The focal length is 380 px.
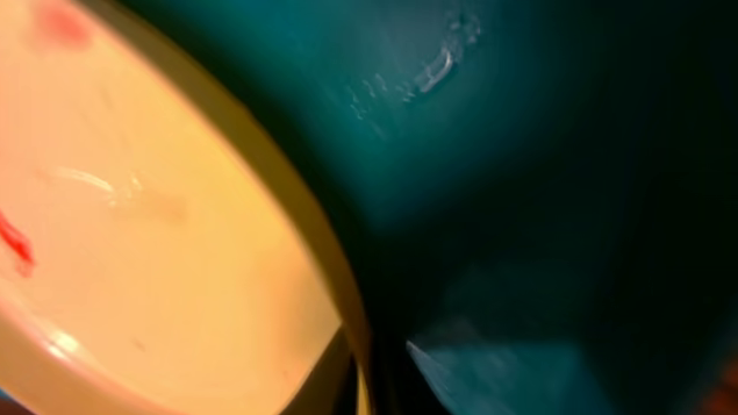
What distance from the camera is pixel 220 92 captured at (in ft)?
0.27

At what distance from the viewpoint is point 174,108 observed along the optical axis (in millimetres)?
87

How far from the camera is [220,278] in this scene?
108 mm

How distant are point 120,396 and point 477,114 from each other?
17.0cm

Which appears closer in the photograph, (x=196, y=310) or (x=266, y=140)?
(x=266, y=140)

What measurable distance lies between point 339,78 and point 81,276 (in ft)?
0.40

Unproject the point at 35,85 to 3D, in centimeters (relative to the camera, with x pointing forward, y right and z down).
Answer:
(9.7, -8.7, -3.2)

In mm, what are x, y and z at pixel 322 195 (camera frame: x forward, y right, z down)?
(85, -10, -3)

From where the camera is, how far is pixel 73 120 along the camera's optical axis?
100 mm

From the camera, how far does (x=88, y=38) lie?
0.275 ft

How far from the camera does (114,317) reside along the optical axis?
13.2cm

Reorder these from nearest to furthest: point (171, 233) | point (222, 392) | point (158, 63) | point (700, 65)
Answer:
point (700, 65)
point (158, 63)
point (171, 233)
point (222, 392)

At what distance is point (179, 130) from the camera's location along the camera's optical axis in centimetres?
9.0

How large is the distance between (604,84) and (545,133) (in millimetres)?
11

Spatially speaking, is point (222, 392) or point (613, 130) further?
point (222, 392)

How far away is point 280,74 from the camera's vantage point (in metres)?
0.07

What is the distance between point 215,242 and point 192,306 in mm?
29

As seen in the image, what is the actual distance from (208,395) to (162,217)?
68 mm

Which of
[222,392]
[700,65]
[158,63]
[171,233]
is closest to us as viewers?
[700,65]

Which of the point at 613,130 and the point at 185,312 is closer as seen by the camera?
the point at 613,130

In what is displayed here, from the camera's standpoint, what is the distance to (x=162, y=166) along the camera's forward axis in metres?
0.10

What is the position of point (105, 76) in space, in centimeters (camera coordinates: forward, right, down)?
(8.9, -6.3, -3.1)

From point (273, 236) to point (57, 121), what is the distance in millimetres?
69
